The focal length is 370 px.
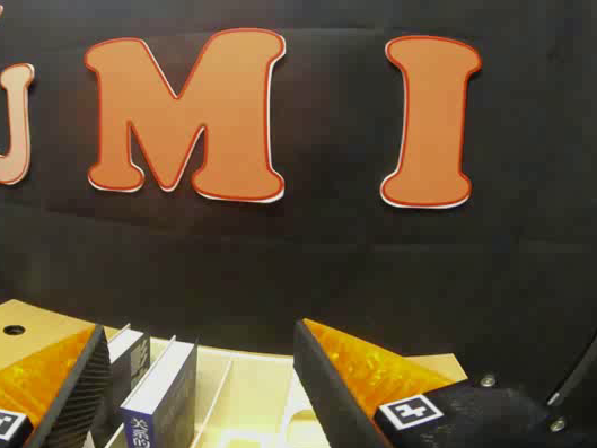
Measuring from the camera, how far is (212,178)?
1.817 ft

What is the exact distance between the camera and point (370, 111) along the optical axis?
49.9cm

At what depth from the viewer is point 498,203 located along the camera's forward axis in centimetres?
54.8

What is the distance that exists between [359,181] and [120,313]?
585 mm

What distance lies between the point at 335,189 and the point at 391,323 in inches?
12.55

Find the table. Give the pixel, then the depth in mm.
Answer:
(5,335), 578 mm

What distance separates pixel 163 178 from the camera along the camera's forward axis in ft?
1.84

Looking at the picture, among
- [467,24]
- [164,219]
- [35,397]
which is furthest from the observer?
[164,219]

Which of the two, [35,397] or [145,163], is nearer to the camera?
[35,397]

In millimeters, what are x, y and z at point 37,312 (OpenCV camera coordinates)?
(-631, 282, 721)

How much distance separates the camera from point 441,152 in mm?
516

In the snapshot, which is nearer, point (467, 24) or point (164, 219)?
point (467, 24)

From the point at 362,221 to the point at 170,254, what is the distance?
0.34m

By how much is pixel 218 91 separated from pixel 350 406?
0.51 metres

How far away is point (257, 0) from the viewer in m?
0.45

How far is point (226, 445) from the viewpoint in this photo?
423mm

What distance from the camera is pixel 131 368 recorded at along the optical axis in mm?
338

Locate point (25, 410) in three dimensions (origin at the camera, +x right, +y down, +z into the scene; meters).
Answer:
(-0.070, 0.066, 0.069)
